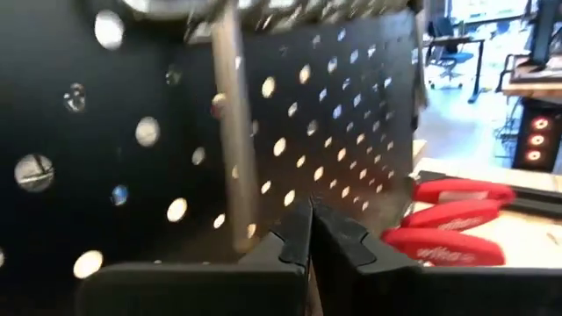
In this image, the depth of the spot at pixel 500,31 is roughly 307 centimeters.
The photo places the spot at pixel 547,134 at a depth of 242 centimeters.
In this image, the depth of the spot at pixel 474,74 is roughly 344 centimeters.
